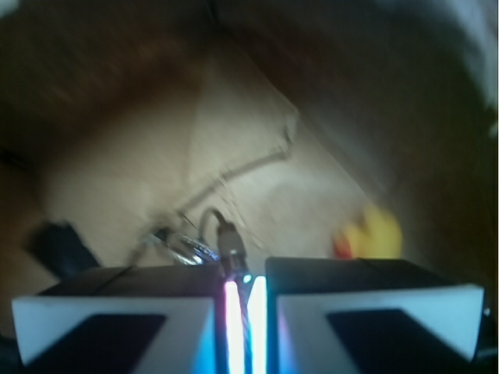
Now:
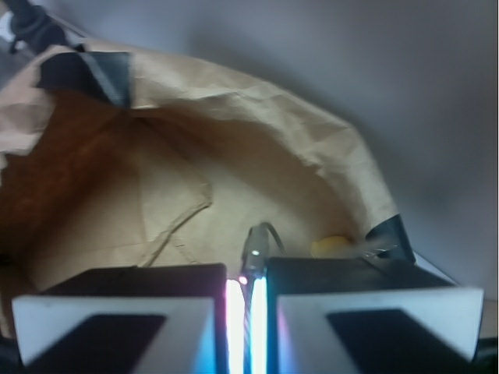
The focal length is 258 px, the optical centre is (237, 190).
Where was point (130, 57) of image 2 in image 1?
out of view
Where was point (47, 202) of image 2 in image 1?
[83, 104]
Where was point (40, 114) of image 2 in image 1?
out of view
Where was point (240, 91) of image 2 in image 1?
out of view
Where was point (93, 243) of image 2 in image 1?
[124, 168]
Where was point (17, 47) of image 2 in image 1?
out of view
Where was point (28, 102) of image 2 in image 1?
out of view
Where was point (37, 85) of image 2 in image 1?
out of view
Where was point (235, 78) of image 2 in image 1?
out of view
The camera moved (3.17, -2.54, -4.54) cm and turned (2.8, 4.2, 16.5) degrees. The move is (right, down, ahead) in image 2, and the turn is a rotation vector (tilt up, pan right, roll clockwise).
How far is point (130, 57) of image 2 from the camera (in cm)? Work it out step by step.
Same point in image 1: out of view, so can't triangulate
Depth ≈ 10.9 cm
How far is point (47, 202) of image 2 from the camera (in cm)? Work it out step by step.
Same point in image 1: (83, 104)
Lens distortion: too large to triangulate
Depth ≈ 19.7 cm
